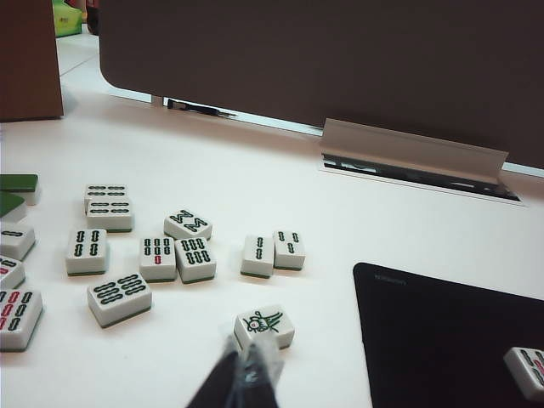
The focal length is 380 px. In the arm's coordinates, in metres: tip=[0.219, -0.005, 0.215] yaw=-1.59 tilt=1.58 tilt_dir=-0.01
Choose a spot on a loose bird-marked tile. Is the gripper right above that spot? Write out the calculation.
Loose bird-marked tile: at (264, 326)
Spot straight below the gripper: below the image
Gap right in the image ≈ 0.023 m
Gap up in the image ≈ 0.173 m
Image right, in the arm's axes = (cos(yaw), sin(yaw)) = (cos(-1.59), sin(-1.59)) = (-0.019, -1.000)
Image up, in the arm's axes = (-sin(yaw), cos(yaw)) = (1.000, -0.019)
Move = gap right × image right + gap up × image up = 0.023 × (-0.019, -1.000) + 0.173 × (1.000, -0.019) = (0.173, -0.026) m
Goal = tip + move = (0.219, -0.005) + (0.173, -0.026) = (0.392, -0.031) m
Distance to move = √(0.173² + (-0.026)²) = 0.175 m
Lined up (within 0.02 m)? 0.175 ≥ 0.02, so no
